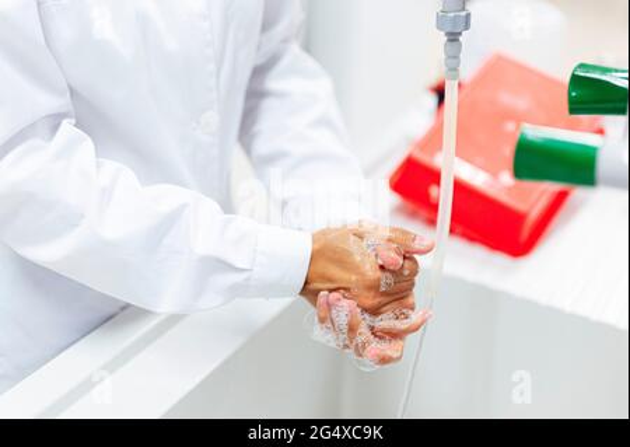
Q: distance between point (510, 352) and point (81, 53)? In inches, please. It comes to 19.9 inches.
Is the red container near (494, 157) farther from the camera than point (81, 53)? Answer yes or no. yes
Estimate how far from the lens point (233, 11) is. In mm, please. Maybe 1033 millimeters.
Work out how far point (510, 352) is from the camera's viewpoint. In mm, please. Depth: 1232 millimeters.
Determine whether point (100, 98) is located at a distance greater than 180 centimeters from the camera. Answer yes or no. no
